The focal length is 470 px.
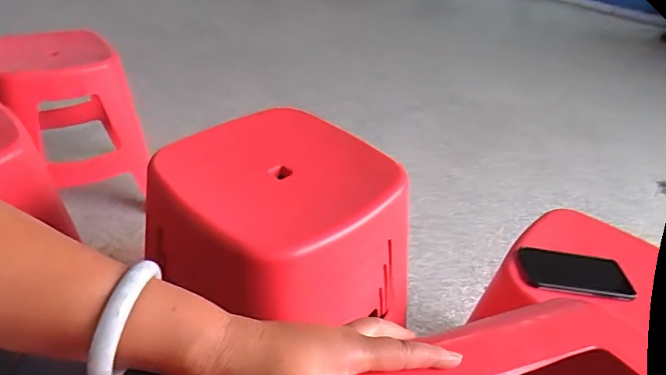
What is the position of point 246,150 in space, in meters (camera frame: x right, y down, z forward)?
(-0.118, -0.050, 0.647)

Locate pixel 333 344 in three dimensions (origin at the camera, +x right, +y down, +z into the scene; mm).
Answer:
(0, 99, 299)

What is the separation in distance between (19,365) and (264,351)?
0.955ft

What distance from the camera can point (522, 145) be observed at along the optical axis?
175.1cm

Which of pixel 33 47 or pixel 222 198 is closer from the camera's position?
pixel 222 198

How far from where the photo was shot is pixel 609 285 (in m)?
0.685

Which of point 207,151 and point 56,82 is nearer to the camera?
point 207,151

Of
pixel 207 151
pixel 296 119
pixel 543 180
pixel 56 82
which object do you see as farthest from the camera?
pixel 543 180

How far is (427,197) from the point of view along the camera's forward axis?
1.540 m

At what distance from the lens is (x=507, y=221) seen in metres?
1.489

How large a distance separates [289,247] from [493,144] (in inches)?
56.62

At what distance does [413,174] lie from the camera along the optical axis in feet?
5.336

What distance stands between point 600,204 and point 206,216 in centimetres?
144.6

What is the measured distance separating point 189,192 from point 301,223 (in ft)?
0.468

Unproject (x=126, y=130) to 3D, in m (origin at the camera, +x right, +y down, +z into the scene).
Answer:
(-0.575, -0.159, 1.320)

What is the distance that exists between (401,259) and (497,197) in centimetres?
98.7

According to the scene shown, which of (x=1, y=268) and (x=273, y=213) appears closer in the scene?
(x=1, y=268)

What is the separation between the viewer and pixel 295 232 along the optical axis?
1.734 ft

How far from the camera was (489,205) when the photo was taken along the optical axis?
4.995 feet

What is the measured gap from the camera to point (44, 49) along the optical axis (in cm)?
121.3

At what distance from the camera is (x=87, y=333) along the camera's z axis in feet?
0.857

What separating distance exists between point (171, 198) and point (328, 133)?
245 millimetres

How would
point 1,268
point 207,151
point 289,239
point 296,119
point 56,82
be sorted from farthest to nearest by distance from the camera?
1. point 56,82
2. point 296,119
3. point 207,151
4. point 289,239
5. point 1,268
